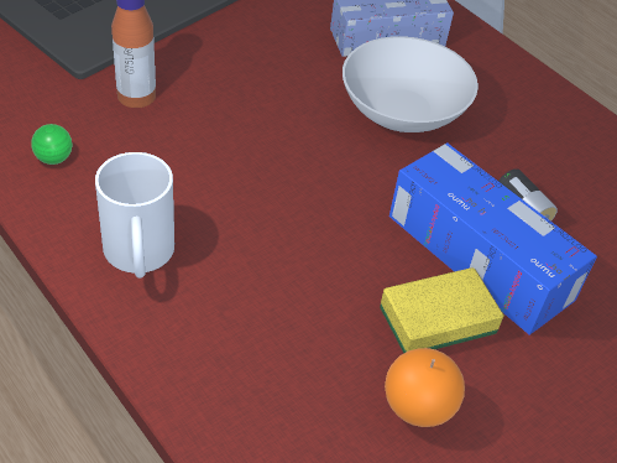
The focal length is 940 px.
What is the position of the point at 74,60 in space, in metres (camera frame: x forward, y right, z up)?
(1.107, -0.277, 0.203)

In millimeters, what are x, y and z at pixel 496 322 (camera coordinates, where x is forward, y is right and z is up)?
(886, 174, -85)

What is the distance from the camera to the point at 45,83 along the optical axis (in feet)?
3.585

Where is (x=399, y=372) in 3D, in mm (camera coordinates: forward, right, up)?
(798, 77, -119)

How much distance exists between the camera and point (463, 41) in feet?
3.983

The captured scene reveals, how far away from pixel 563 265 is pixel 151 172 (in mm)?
395

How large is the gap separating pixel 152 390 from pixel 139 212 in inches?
6.36

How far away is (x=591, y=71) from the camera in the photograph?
97.00 inches

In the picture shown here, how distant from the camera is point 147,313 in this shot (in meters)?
0.881

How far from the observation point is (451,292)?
894 mm

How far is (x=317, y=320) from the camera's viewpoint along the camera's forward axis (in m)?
0.894

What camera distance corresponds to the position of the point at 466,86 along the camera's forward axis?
1.098 meters

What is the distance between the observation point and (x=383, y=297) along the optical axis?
89.5 cm

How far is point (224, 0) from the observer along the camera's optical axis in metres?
1.214
